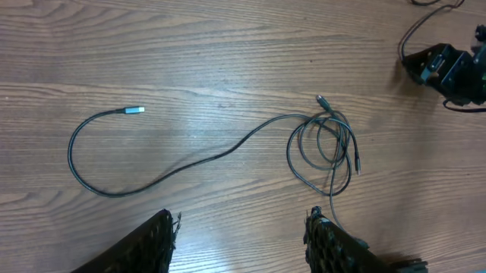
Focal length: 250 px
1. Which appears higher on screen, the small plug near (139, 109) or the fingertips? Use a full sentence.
The small plug near (139, 109) is higher in the 2D image.
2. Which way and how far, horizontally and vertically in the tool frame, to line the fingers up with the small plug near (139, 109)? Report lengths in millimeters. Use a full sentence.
The alignment correction needed for the small plug near (139, 109) in the gripper's own frame is 168 millimeters to the left and 63 millimeters down.
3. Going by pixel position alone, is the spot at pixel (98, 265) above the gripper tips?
No.
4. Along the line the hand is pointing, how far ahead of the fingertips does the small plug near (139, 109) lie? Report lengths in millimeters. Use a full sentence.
For the fingertips to be even with the small plug near (139, 109), the arm must advance 304 millimeters.
